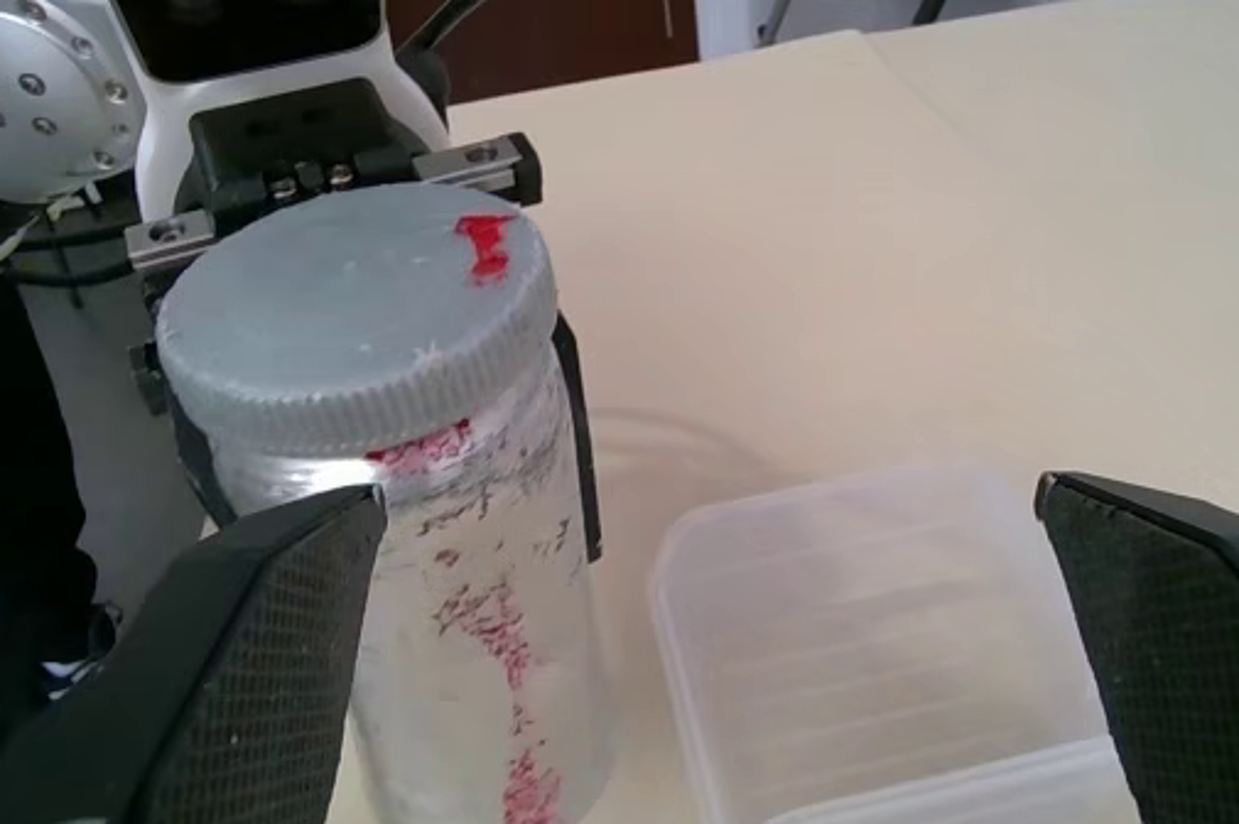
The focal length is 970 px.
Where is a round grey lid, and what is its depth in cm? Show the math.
Pixel: (364, 317)
Edges: (167, 374), (547, 267)
Apparent size = √((547 - 167)² + (374 - 267)²) = 395 px
Physical size ≈ 4.8 cm
Distance from the camera = focal length × physical size / apparent size = 970 × 4.8 / 395 = 11.8 cm
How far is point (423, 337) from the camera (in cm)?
11.5
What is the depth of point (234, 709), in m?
0.066
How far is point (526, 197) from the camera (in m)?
0.184
